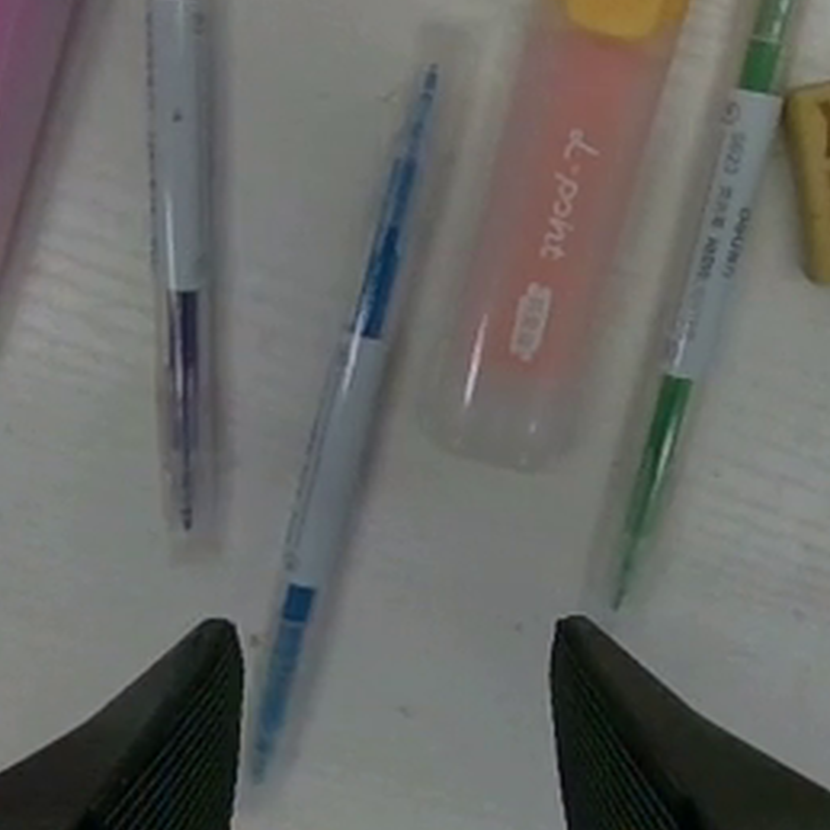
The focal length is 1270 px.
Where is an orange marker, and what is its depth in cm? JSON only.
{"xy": [591, 107], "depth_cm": 20.0}
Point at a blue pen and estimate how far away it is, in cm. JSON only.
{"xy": [341, 408], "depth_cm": 22.6}
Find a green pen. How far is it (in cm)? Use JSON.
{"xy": [719, 219], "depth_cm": 21.0}
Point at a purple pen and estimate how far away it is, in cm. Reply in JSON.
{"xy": [174, 107], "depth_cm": 21.2}
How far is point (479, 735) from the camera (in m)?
0.248
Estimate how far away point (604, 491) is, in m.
0.232
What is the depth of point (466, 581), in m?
0.239
